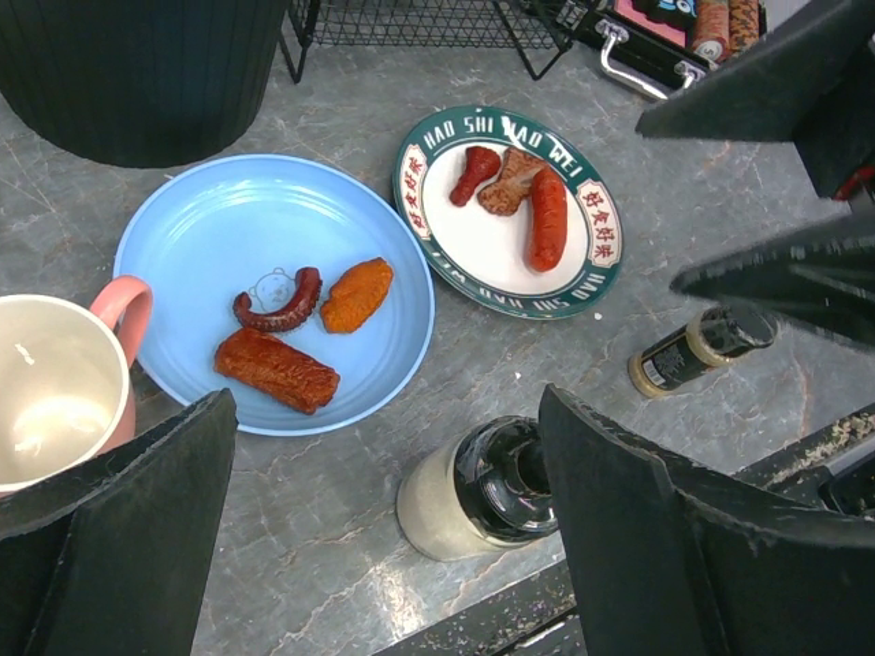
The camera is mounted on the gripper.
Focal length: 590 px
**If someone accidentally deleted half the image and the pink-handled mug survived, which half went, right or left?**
right

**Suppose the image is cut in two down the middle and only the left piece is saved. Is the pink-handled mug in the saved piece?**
yes

